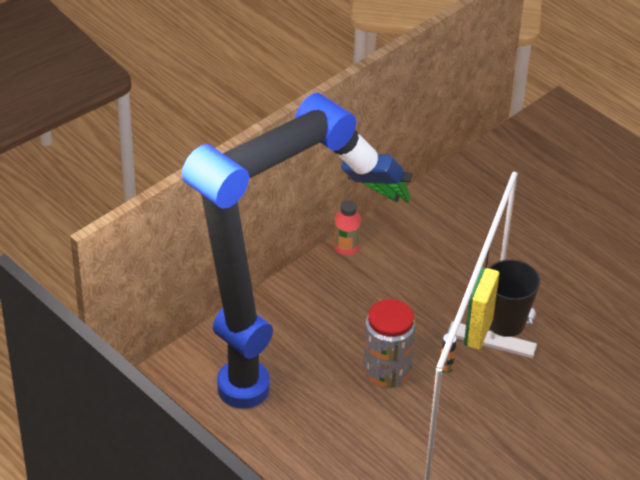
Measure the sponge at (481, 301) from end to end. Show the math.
True span ≈ 12.9 cm
Edge pixels: (475, 348), (486, 269)
Apparent span = √((486 - 475)² + (348 - 269)²) = 80 px
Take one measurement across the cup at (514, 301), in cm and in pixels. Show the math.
True span ≈ 12.4 cm
Edge pixels: (513, 260), (515, 335)
Apparent span = √((515 - 513)² + (335 - 260)²) = 75 px
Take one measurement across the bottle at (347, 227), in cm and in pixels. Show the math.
True span ≈ 4.5 cm
Edge pixels: (335, 227), (359, 228)
Apparent span = √((359 - 335)² + (228 - 227)²) = 24 px
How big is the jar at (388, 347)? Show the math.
True span ≈ 16.0 cm
Edge pixels: (386, 386), (392, 299)
Apparent span = √((392 - 386)² + (386 - 299)²) = 87 px
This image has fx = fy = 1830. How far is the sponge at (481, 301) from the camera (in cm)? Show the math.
Depth = focal length · true span / apparent span = 1830 · 12.9 / 80 = 295.1 cm
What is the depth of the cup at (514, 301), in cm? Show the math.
Depth = focal length · true span / apparent span = 1830 · 12.4 / 75 = 302.6 cm
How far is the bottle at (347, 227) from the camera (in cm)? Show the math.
Depth = focal length · true span / apparent span = 1830 · 4.5 / 24 = 343.1 cm
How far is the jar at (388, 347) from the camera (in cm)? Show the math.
Depth = focal length · true span / apparent span = 1830 · 16.0 / 87 = 336.6 cm
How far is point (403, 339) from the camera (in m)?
3.146
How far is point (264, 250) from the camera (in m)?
3.601
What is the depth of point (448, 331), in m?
3.319
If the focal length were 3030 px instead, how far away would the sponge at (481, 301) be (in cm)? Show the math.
Depth = focal length · true span / apparent span = 3030 · 12.9 / 80 = 488.6 cm
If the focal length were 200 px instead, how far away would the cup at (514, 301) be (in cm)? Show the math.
Depth = focal length · true span / apparent span = 200 · 12.4 / 75 = 33.1 cm
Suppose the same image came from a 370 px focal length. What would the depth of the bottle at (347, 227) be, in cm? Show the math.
Depth = focal length · true span / apparent span = 370 · 4.5 / 24 = 69.4 cm
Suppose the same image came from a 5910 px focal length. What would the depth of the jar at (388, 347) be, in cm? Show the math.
Depth = focal length · true span / apparent span = 5910 · 16.0 / 87 = 1086.9 cm
